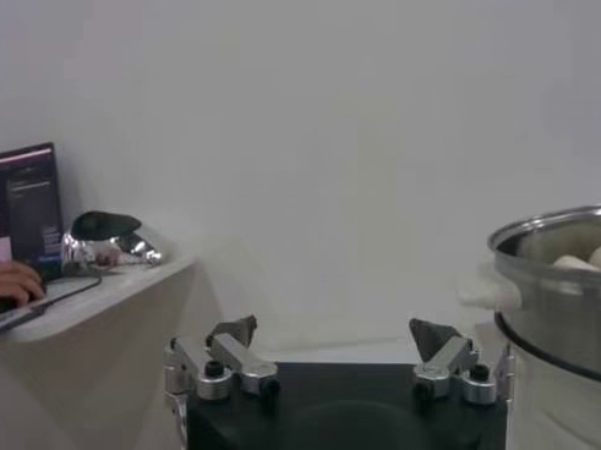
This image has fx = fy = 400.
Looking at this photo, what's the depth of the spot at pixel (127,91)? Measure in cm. approximately 79 cm
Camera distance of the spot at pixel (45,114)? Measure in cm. approximately 84 cm
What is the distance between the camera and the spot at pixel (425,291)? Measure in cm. approximately 69 cm
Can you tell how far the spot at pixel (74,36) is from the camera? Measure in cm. approximately 80 cm
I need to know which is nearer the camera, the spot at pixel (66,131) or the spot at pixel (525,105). the spot at pixel (525,105)
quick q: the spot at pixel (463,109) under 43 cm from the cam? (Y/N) N
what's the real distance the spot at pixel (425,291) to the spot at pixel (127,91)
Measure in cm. approximately 67 cm
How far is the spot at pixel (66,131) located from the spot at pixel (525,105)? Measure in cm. approximately 85 cm
